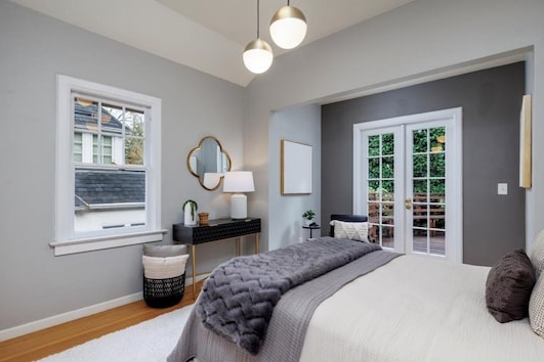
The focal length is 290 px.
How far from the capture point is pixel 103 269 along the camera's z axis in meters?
2.49

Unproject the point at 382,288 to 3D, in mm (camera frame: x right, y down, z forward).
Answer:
(569, 559, 1457)

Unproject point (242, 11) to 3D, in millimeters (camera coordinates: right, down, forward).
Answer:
(-264, -1485, 2587)

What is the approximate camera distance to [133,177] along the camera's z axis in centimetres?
279

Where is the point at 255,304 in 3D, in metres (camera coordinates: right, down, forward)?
(-0.07, 0.51, 1.16)

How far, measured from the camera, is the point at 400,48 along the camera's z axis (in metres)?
2.43

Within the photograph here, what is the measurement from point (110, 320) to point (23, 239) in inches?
36.0

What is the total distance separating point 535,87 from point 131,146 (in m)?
3.06

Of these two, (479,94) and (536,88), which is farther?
(479,94)

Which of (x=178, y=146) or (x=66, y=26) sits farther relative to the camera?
(x=178, y=146)

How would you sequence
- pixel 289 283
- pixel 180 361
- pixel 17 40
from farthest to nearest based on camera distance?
pixel 17 40 > pixel 289 283 > pixel 180 361

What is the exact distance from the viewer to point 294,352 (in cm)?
98

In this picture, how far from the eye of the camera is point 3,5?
2028 millimetres

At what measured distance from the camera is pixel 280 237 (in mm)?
3670

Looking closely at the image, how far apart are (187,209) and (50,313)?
1.38m

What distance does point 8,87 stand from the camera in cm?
203

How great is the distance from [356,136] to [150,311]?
3.42 meters

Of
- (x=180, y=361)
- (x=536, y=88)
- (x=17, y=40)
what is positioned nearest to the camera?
(x=180, y=361)

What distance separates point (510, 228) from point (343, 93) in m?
2.06

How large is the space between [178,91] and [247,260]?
226 cm

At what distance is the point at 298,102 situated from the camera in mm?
3157

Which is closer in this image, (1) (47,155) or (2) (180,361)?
(2) (180,361)

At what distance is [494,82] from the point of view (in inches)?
109
